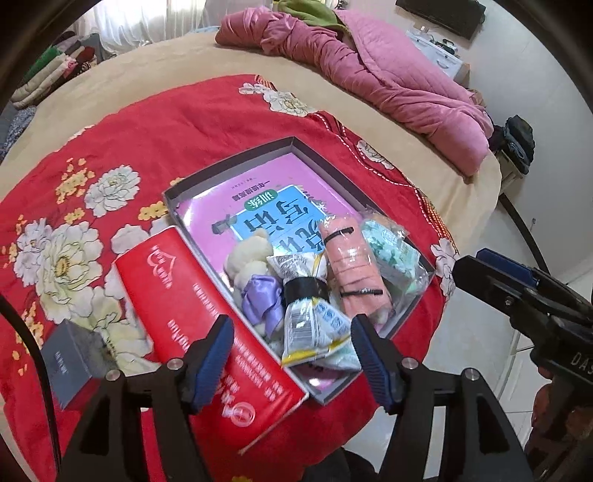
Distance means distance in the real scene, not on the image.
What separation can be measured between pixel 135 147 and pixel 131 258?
0.979 ft

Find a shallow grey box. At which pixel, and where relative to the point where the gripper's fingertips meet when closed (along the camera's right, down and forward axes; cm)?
(229, 171), offset (-9.1, -15.9, 16.6)

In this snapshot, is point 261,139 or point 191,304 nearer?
point 191,304

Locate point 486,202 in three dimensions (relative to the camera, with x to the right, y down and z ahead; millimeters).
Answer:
(542, -159, 458)

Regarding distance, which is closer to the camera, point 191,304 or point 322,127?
point 191,304

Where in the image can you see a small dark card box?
[70, 359]

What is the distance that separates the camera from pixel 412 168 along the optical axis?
41.2cm

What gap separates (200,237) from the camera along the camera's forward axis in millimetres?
254

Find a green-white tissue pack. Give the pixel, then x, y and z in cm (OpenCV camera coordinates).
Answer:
(391, 252), at (9.4, -0.7, 20.8)

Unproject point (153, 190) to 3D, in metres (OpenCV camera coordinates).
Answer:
(-0.206, -0.101, 0.276)

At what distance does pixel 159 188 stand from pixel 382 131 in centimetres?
49.9

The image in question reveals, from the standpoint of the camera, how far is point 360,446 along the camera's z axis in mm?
588

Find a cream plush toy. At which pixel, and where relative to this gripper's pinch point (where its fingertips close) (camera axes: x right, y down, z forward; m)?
[246, 256], offset (-0.046, -0.038, 0.088)

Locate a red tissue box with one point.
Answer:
(207, 326)

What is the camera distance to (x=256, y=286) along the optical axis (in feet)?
0.63

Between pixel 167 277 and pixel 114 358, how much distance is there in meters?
0.15

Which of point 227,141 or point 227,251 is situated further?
point 227,141

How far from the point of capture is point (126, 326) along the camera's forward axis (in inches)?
7.68

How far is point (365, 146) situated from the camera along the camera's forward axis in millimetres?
383

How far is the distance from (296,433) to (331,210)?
28.2cm

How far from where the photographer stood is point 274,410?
0.417 feet

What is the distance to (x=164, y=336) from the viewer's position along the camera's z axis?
0.13 m

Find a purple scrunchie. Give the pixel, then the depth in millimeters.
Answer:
[259, 298], 188 millimeters
